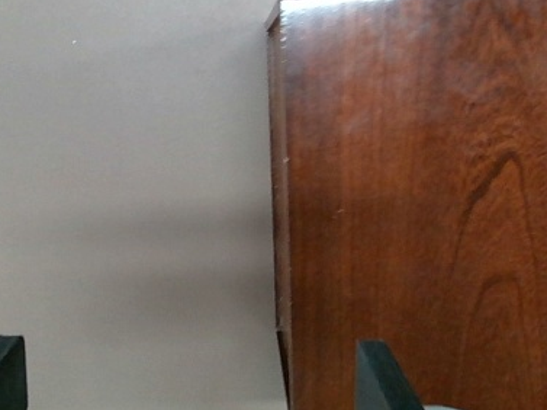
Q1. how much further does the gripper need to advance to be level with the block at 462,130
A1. Approximately 23.0 cm.

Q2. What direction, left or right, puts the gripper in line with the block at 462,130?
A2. From what I can see, right.

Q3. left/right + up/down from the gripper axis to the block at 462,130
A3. Shift 17.3 cm to the right and 4.9 cm up.

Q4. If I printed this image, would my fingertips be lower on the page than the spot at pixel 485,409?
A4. No.

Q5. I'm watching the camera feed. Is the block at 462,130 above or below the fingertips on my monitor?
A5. The block at 462,130 appears above the fingertips in the image.

